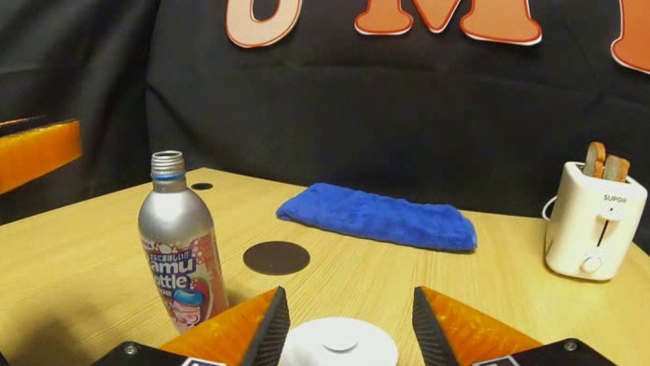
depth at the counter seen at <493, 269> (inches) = 14.5
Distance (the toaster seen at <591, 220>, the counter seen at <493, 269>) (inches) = 6.5
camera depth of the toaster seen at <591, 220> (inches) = 10.3
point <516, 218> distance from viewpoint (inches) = 20.7
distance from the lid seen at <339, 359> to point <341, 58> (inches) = 23.8
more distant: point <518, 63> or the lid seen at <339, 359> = point <518, 63>
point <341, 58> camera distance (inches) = 23.0
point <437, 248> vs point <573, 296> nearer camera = point <573, 296>
